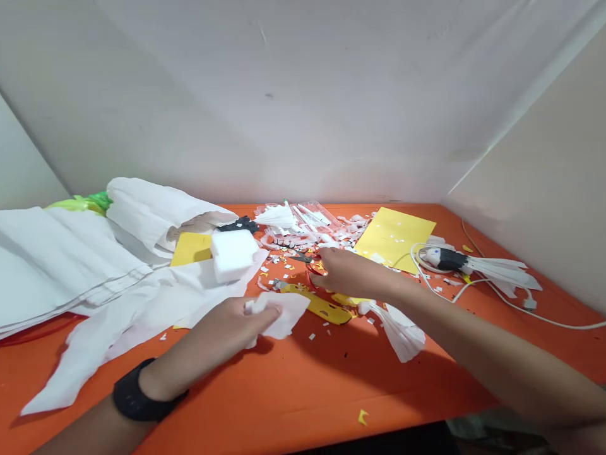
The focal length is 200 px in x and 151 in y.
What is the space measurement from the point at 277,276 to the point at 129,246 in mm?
288

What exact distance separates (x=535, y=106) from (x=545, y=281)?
2.462 feet

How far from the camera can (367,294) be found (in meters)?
0.233

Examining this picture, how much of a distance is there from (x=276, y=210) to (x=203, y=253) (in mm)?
219

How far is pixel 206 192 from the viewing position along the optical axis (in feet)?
1.881

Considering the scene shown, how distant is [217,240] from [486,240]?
0.683 meters

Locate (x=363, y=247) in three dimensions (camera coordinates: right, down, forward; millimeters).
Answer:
(147, 64, 473)

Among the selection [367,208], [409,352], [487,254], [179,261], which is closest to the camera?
[409,352]

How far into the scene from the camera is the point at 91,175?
0.480 meters

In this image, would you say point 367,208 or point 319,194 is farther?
point 367,208

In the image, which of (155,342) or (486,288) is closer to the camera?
(155,342)

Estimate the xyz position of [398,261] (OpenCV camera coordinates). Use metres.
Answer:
(0.215, 0.101, 0.440)

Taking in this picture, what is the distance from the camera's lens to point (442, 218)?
2.002ft

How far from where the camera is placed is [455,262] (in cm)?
39.5

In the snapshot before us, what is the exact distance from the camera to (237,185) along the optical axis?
22.61 inches

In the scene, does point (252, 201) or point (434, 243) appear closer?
point (434, 243)

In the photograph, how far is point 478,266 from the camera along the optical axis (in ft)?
1.300

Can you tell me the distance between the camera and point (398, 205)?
67.5cm

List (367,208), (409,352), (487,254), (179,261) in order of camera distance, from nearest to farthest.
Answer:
(409,352) < (179,261) < (487,254) < (367,208)

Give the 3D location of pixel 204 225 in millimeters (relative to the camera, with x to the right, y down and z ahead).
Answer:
(-220, -6, 454)

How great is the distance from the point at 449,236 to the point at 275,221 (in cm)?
48.4

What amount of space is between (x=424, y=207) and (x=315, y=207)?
1.252ft

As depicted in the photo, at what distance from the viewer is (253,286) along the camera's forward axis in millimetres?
372
